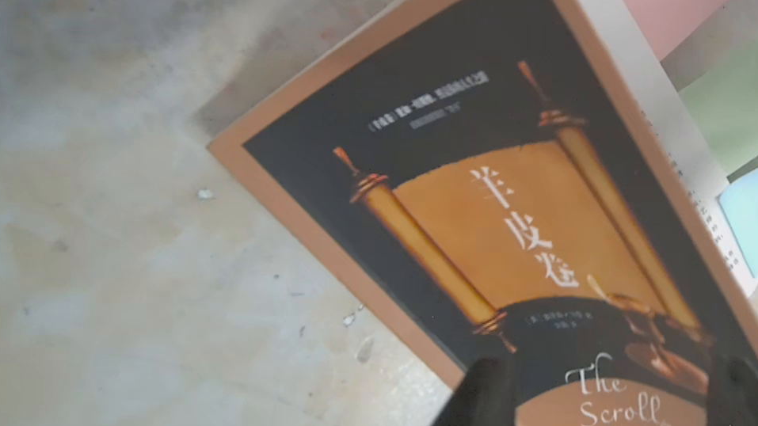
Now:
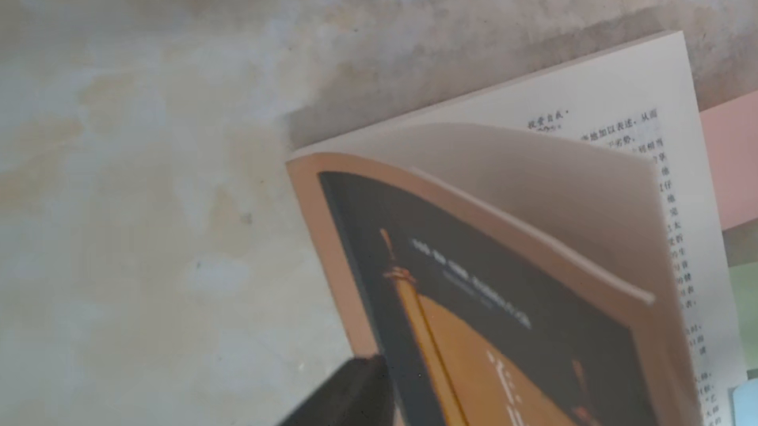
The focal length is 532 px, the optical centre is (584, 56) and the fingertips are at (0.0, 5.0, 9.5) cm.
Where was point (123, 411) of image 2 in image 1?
out of view
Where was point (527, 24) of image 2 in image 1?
out of view
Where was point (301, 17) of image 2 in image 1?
[17, 16]
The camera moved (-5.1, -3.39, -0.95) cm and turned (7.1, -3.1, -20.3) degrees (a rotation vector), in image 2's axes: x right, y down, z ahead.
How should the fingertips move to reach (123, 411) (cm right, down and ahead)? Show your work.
Same point in image 1: out of view, so can't triangulate
Depth by eye ~ 16.3 cm
Right of the camera ~ -14.2 cm
Down from the camera ~ 10.2 cm
From the fingertips = (right, down, depth) - fingertips = (-14.2, 10.2, 16.3) - (0.0, 5.0, 9.5) = (-14.2, 5.2, 6.8) cm
Between the fingers? no
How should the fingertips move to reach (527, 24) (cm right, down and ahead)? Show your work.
Same point in image 1: out of view, so can't triangulate
Depth by eye ~ 20.0 cm
Right of the camera = (x - centre x) * depth / focal length = (527 - 584) * 20.0 / 532 = -2.1 cm
Down from the camera = (y - centre y) * depth / focal length = (24 - 56) * 20.0 / 532 = -1.2 cm
From the fingertips = (right, down, depth) - fingertips = (-2.1, -1.2, 20.0) - (0.0, 5.0, 9.5) = (-2.1, -6.2, 10.5) cm
Between the fingers? no
